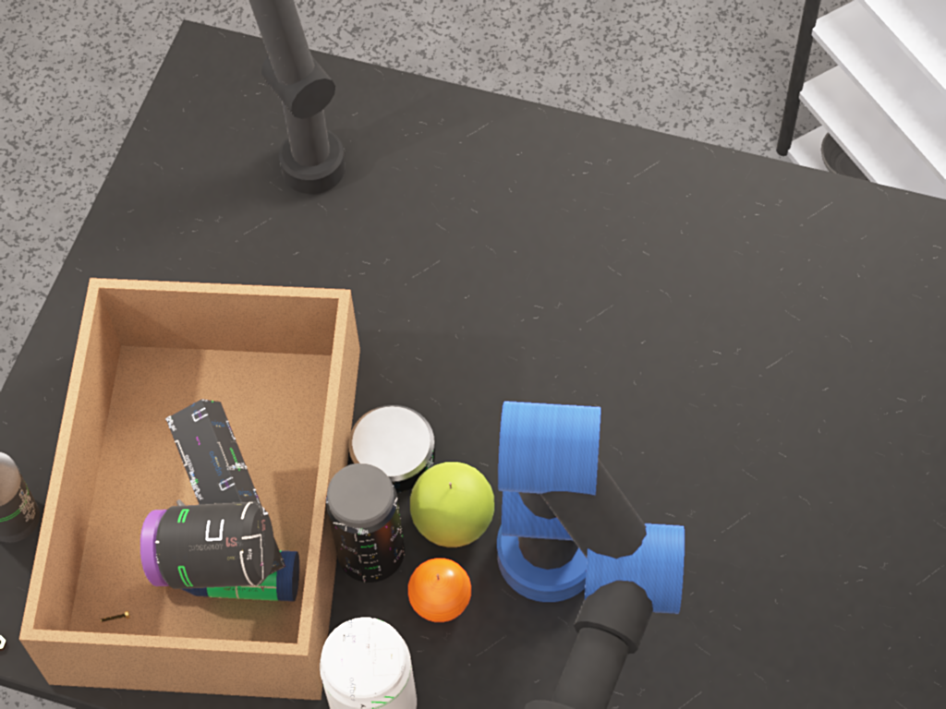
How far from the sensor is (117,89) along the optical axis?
2905 mm

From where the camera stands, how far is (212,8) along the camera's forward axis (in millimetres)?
2978

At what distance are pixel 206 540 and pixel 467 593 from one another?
0.262 m

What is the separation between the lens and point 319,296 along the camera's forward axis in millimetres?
1855

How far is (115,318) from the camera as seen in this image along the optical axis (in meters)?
1.919

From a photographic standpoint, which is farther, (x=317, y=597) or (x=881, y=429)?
(x=881, y=429)

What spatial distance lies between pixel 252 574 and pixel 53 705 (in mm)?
847

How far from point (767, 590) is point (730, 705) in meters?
0.123

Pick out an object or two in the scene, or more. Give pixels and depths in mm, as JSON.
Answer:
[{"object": "jar", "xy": [367, 667], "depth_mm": 1657}]

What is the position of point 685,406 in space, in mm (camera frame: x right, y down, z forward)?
(217, 53, 1920)

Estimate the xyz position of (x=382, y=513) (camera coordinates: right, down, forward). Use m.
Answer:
(-0.082, 0.145, 1.717)

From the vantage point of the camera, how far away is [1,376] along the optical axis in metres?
2.662

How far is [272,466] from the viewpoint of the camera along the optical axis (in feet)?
6.220

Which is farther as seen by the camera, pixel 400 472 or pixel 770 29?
pixel 770 29

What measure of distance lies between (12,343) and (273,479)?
0.931 meters

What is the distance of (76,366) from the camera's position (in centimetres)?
182.4

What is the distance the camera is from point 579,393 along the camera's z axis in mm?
1931

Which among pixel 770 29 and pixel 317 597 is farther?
pixel 770 29
